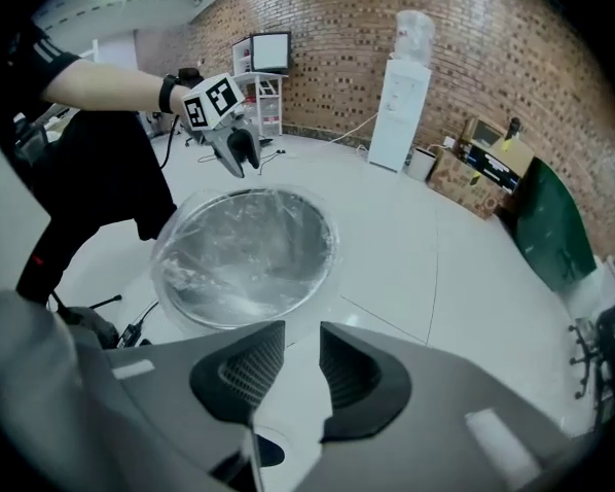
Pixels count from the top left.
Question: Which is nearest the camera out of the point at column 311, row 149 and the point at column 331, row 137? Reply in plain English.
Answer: Checking the point at column 311, row 149 against the point at column 331, row 137, the one with less depth is the point at column 311, row 149.

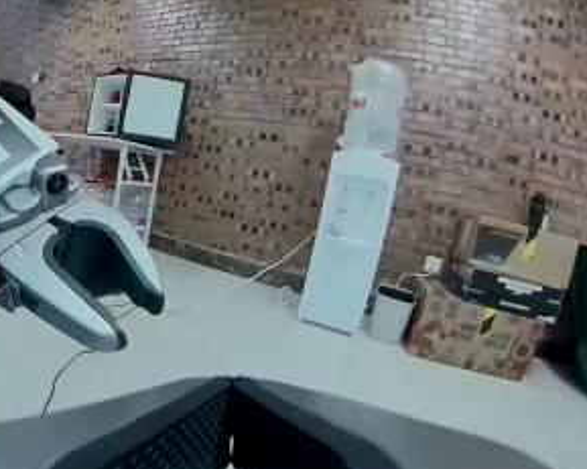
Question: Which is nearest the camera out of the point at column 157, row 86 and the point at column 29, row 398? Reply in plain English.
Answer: Checking the point at column 157, row 86 against the point at column 29, row 398, the one with less depth is the point at column 29, row 398.

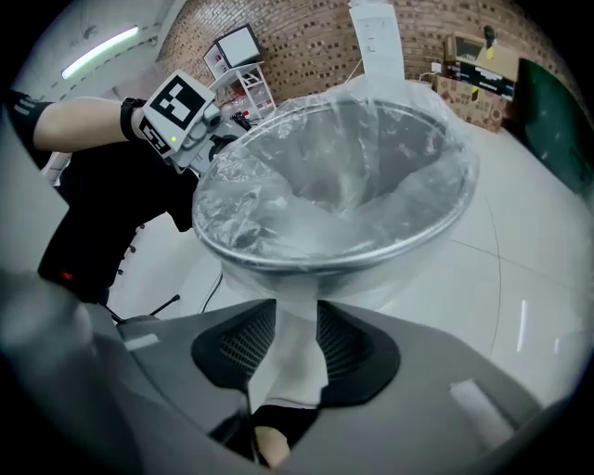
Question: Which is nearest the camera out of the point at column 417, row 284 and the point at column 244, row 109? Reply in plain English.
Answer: Checking the point at column 417, row 284 against the point at column 244, row 109, the one with less depth is the point at column 417, row 284.

